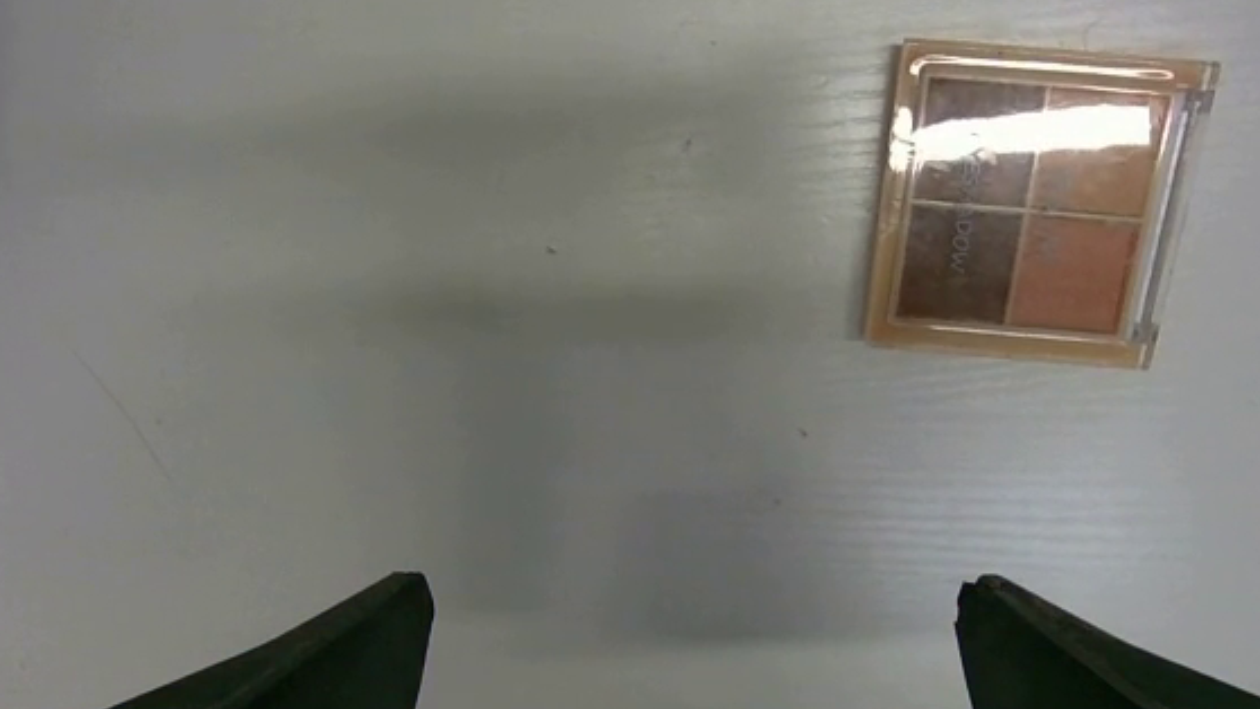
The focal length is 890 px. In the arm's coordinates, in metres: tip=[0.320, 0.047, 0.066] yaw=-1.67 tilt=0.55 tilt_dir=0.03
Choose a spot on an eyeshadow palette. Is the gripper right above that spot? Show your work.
Eyeshadow palette: pixel (1035, 179)
Spot straight below the gripper: (718, 442)
Gap right in the picture: about 0.072 m
Gap up in the picture: about 0.064 m
Picture right, in the arm's axes = (cos(yaw), sin(yaw)) = (cos(-1.67), sin(-1.67)) = (-0.099, -0.995)
Picture up, in the arm's axes = (-sin(yaw), cos(yaw)) = (0.995, -0.099)
Move = gap right * picture right + gap up * picture up = 0.072 * (-0.099, -0.995) + 0.064 * (0.995, -0.099) = (0.057, -0.078) m
New position = tip + move = (0.320, 0.047) + (0.057, -0.078) = (0.377, -0.031) m
Length of the move = sqrt(0.057^2 + (-0.078)^2) = 0.097 m
Lined up (within 0.02 m)? 0.097 >= 0.02, so no
